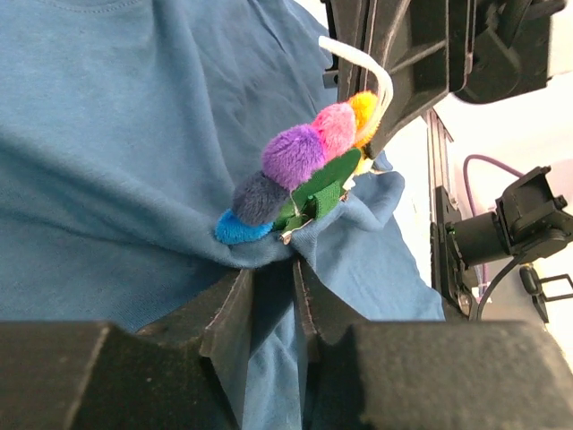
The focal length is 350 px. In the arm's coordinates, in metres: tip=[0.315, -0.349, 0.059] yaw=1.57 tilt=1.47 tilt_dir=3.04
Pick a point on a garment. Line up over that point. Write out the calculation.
Garment: pixel (141, 107)
Going straight down, the gripper lands at: (273, 263)
Offset right in the image ≈ -0.061 m
Offset up in the image ≈ 0.074 m
Image right, in the arm's axes = (cos(yaw), sin(yaw)) = (cos(1.57), sin(1.57)) = (0.001, 1.000)
Image up, in the arm's axes = (-sin(yaw), cos(yaw)) = (-1.000, 0.001)
Move = offset right × image right + offset up × image up = -0.061 × (0.001, 1.000) + 0.074 × (-1.000, 0.001) = (-0.074, -0.061) m
Goal = tip + move = (0.315, -0.349) + (-0.074, -0.061) = (0.241, -0.410) m
Distance to move = √((-0.074)² + (-0.061)²) = 0.096 m
Lined up to begin with (within 0.02 m)? 0.096 ≥ 0.02, so no
